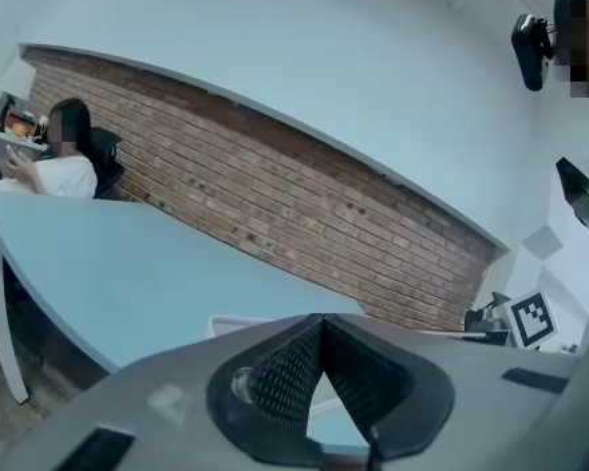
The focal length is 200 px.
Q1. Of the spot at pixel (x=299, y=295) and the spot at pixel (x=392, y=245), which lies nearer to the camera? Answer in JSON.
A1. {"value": "spot at pixel (x=299, y=295)"}

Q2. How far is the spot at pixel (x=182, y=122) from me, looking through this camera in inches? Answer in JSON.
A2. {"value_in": 36.6}

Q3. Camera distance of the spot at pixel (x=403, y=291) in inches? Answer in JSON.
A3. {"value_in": 41.4}

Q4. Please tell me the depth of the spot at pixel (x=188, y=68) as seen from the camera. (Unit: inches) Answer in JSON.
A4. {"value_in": 30.5}

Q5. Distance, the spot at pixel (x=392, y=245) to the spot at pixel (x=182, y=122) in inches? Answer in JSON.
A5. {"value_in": 52.0}

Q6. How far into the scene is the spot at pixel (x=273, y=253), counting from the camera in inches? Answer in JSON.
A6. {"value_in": 39.9}

